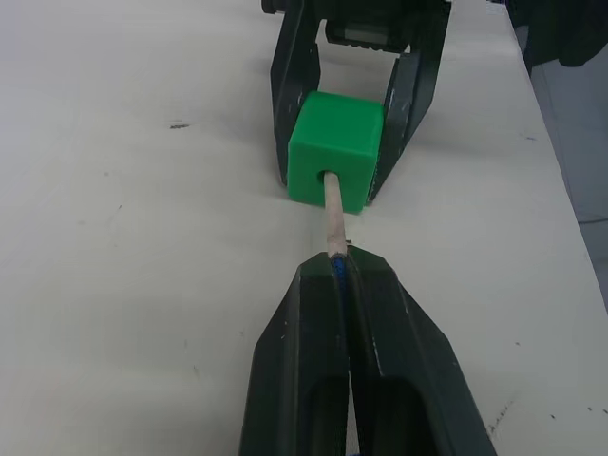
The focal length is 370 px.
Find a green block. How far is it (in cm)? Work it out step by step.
Pixel: (338, 128)
Opposite edges: (290, 141), (376, 160)
Span in the image = √((376 - 290)² + (160 - 141)²) = 88 px
True span ≈ 2.9 cm
Distance = focal length · true span / span in the image = 370 · 2.9 / 88 = 12.2 cm
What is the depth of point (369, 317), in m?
0.065
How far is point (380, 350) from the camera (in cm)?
6.0
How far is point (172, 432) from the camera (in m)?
0.099
